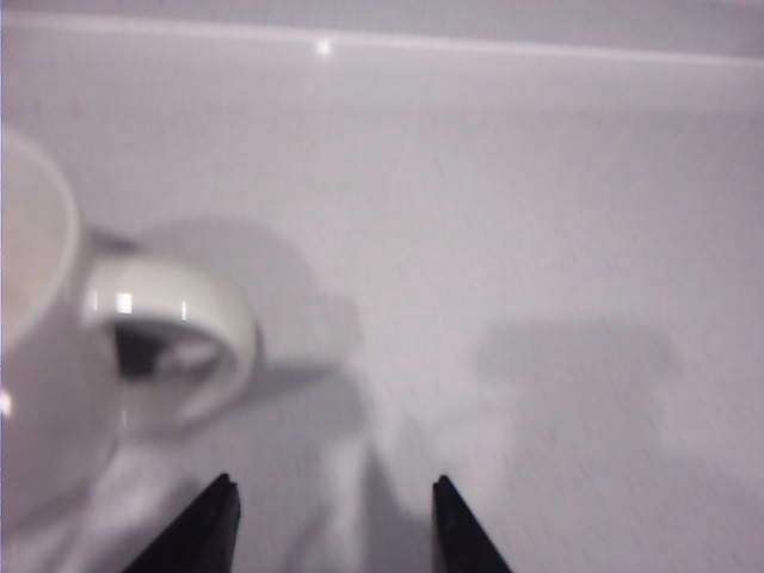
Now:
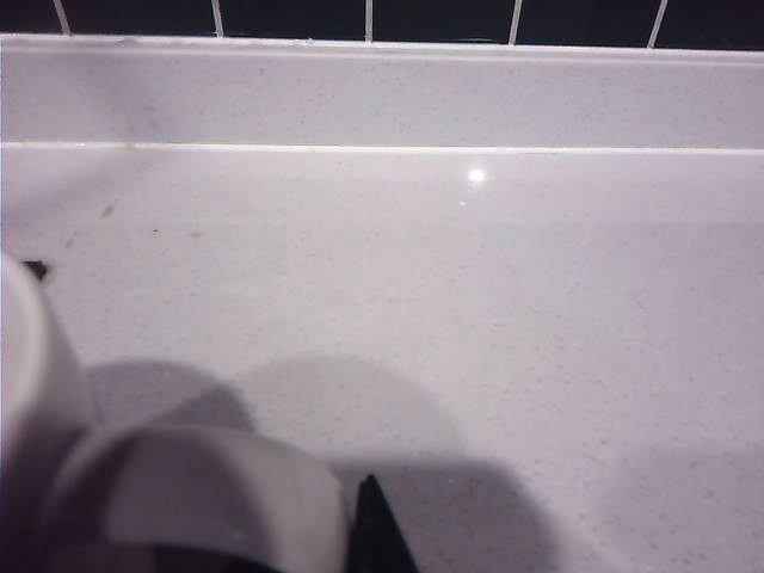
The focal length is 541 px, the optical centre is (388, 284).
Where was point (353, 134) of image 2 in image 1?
[210, 16]
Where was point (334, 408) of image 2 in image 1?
[223, 246]
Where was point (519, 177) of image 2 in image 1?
[358, 64]
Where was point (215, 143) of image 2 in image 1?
[74, 19]
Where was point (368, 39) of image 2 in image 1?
out of view
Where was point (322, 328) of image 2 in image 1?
[205, 190]
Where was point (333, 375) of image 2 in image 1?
[219, 224]
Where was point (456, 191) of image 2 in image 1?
[306, 75]
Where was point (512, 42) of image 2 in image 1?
out of view
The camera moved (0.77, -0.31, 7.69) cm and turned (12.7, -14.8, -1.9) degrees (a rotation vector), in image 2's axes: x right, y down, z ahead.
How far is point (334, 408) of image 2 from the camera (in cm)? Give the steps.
In image 1: (223, 246)
Lens distortion: small
Without the rotation = (223, 246) rotated by (-12.7, 14.8, 1.9) degrees = (367, 363)
Shift in y = 363 - 408 = -45 px
Pixels from centre = 363 - 284 = 79 px
Depth = (focal length × move down - pixels from centre × move ahead) / shift = (541 × (-0.31) - 79 × 7.69) / (-45) = (-167.71 - 607.51) / (-45) = -775.22 / (-45) = 17.2 cm
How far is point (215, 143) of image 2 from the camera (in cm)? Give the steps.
In image 1: (74, 19)
Lens distortion: small
Without the rotation = (74, 19) rotated by (-12.7, 14.8, 1.9) degrees = (261, 167)
Shift in x = 261 - 215 = 46 px
Pixels from centre = 261 - 388 = -127 px
Depth = (focal length × move right - pixels from centre × move ahead) / shift = (541 × 0.77 - (-127) × 7.69) / 46 = (416.57 - (-976.63)) / 46 = 1393.2 / 46 = 30.3 cm
